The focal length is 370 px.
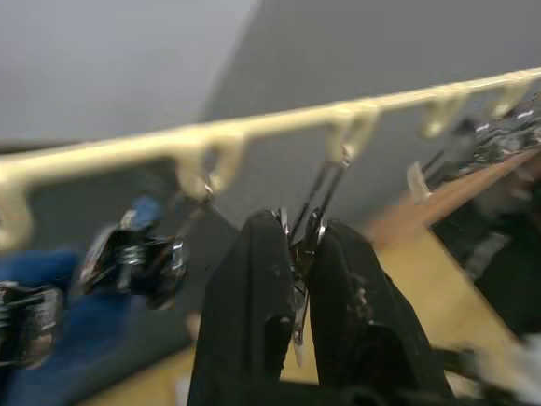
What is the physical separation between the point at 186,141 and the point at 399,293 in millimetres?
52

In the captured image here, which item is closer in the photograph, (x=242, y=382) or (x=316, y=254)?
(x=242, y=382)

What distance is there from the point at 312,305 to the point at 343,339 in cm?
1.6

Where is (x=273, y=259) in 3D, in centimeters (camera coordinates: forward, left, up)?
(7.6, -0.1, -1.2)

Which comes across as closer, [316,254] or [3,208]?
[3,208]

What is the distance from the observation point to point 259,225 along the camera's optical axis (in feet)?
0.29

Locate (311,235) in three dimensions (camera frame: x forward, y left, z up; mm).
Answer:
(93, -10, -8)

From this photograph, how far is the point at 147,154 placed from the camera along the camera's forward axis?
0.07 metres

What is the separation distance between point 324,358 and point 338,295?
0.044 feet

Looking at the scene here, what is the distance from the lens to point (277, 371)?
65 mm

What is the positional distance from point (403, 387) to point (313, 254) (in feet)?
0.12

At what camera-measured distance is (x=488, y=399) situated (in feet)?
0.17

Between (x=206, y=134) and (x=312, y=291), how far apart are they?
4.3 centimetres

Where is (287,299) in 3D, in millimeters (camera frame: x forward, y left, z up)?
(67, -3, -18)

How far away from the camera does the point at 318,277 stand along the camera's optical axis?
0.09 m

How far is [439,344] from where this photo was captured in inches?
15.33

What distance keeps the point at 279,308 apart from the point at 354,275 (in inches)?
0.69

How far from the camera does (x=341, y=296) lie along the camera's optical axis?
72mm

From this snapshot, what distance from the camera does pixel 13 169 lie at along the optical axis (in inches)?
2.47

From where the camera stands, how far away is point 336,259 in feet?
0.26

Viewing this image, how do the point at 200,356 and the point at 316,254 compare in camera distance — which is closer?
the point at 200,356
